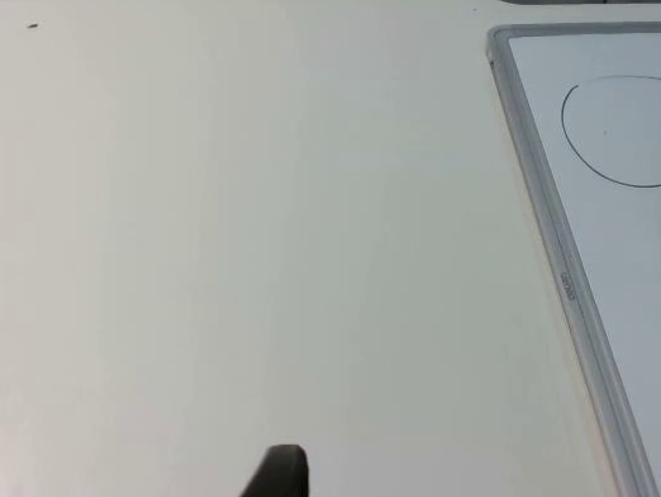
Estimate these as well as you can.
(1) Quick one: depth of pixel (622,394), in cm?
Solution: About 43.4 cm.
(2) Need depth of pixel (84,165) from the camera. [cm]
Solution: About 57.2 cm.
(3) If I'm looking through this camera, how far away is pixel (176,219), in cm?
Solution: About 53.3 cm.
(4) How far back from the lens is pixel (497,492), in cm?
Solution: About 39.8 cm.
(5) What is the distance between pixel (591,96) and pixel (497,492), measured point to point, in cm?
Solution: About 35.0 cm.
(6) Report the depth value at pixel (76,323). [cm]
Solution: About 47.2 cm.
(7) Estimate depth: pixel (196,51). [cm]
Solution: About 67.1 cm.
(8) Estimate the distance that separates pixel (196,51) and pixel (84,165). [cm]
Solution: About 16.0 cm.
